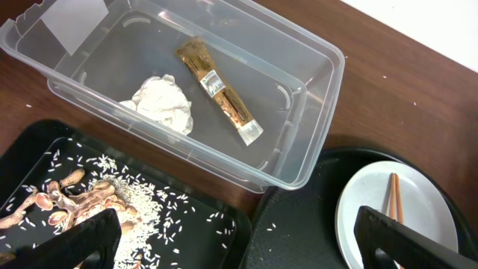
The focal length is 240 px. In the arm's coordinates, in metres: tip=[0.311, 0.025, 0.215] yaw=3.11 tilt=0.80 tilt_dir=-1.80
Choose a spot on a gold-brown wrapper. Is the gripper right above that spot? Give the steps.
Gold-brown wrapper: pixel (193, 53)
Where the gripper would land: (202, 216)
Offset right in the image ≈ -0.028 m
Offset up in the image ≈ 0.216 m
Image right, in the arm's axes = (cos(yaw), sin(yaw)) = (cos(3.11), sin(3.11)) = (-1.000, 0.032)
Image up, in the arm's axes = (-sin(yaw), cos(yaw)) = (-0.032, -1.000)
Move = offset right × image right + offset up × image up = -0.028 × (-1.000, 0.032) + 0.216 × (-0.032, -1.000) = (0.021, -0.217) m
Goal = tip + move = (0.311, 0.025) + (0.021, -0.217) = (0.332, -0.192) m
Distance to move = √(0.021² + (-0.217)²) = 0.218 m
Lined up (within 0.02 m)? 0.218 ≥ 0.02, so no
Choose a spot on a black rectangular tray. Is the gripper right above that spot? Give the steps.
Black rectangular tray: pixel (25, 165)
Where the gripper would land: (202, 216)
Offset right in the image ≈ -0.203 m
Offset up in the image ≈ 0.052 m
Image right, in the arm's axes = (cos(yaw), sin(yaw)) = (cos(3.11), sin(3.11)) = (-1.000, 0.032)
Image up, in the arm's axes = (-sin(yaw), cos(yaw)) = (-0.032, -1.000)
Move = offset right × image right + offset up × image up = -0.203 × (-1.000, 0.032) + 0.052 × (-0.032, -1.000) = (0.201, -0.058) m
Goal = tip + move = (0.311, 0.025) + (0.201, -0.058) = (0.512, -0.033) m
Distance to move = √(0.201² + (-0.058)²) = 0.209 m
Lined up (within 0.02 m)? 0.209 ≥ 0.02, so no
